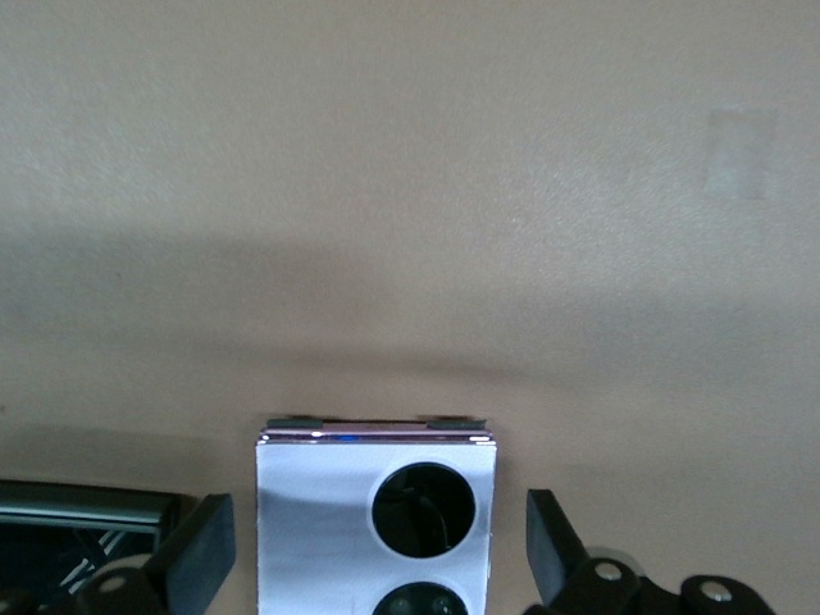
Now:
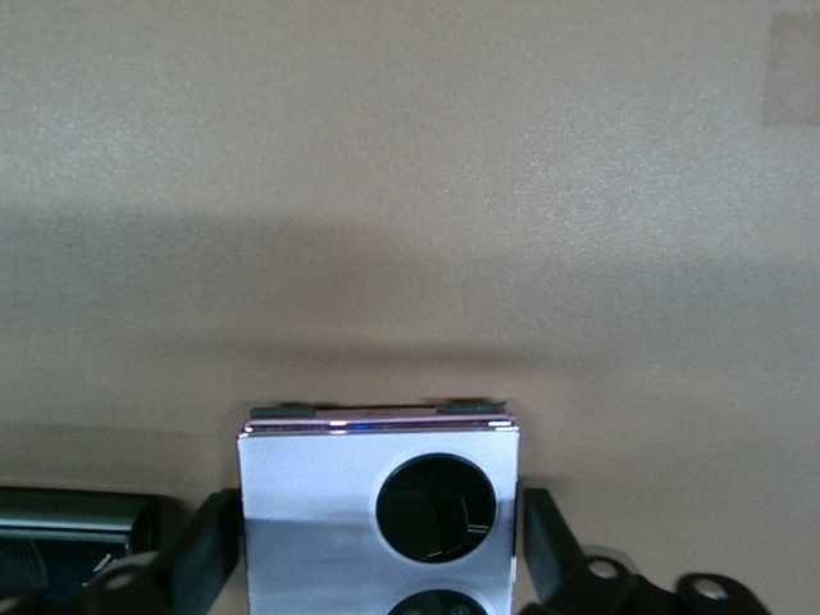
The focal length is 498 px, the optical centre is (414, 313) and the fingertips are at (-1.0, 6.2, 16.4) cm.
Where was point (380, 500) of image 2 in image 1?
[376, 502]
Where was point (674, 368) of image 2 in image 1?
[630, 395]
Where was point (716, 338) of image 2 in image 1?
[665, 371]
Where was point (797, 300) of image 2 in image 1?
[733, 341]
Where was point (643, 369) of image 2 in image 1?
[604, 396]
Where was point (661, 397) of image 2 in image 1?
[619, 420]
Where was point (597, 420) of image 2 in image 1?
[564, 439]
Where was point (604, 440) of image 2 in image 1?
[569, 455]
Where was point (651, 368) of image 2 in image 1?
[610, 395]
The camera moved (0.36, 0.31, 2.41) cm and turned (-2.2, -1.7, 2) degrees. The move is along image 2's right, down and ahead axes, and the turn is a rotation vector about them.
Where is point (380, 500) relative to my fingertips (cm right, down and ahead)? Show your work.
In image 1: (376, 502)
Lens distortion: small
With the camera's turn undone = (376, 502) rotated by (2.2, 1.7, -2) degrees = (397, 481)
Shift in y = 481 - 500 = -19 px
Pixels from centre = 481 - 313 = 168 px
Depth = (focal length * move down - pixels from centre * move ahead) / shift = (498 * 0.31 - 168 * 2.41) / (-19) = (154.38 - 404.88) / (-19) = -250.5 / (-19) = 13.2 cm
Right of the camera = (x - centre x) * depth / focal length = (380 - 414) * 13.2 / 498 = -0.9 cm
Down from the camera = (y - centre y) * depth / focal length = (500 - 313) * 13.2 / 498 = 5.0 cm
From the fingertips = (right, down, depth) - fingertips = (-0.9, 5.0, 13.2) - (-1.0, 6.2, 16.4) = (0.1, -1.2, -3.2) cm
Is that point where the fingertips would close? maybe
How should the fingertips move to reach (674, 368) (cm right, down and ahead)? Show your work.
In image 1: (630, 395)
Lens distortion: small
With the camera's turn undone = (630, 395) rotated by (2.2, 1.7, -2) degrees = (649, 369)
Shift in x = 649 - 674 = -25 px
Pixels from centre = 649 - 414 = 235 px
Depth = (focal length * move right - pixels from centre * move ahead) / shift = (498 * 0.36 - 235 * 2.41) / (-25) = (179.28 - 566.35) / (-25) = -387.07 / (-25) = 15.5 cm
Right of the camera = (x - centre x) * depth / focal length = (674 - 414) * 15.5 / 498 = 8.1 cm
Down from the camera = (y - centre y) * depth / focal length = (368 - 313) * 15.5 / 498 = 1.7 cm
From the fingertips = (right, down, depth) - fingertips = (8.1, 1.7, 15.5) - (-1.0, 6.2, 16.4) = (9.1, -4.5, -0.9) cm
Is that point where the fingertips would close? no
